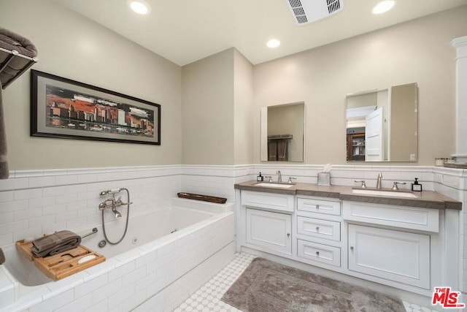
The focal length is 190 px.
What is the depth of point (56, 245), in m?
1.400
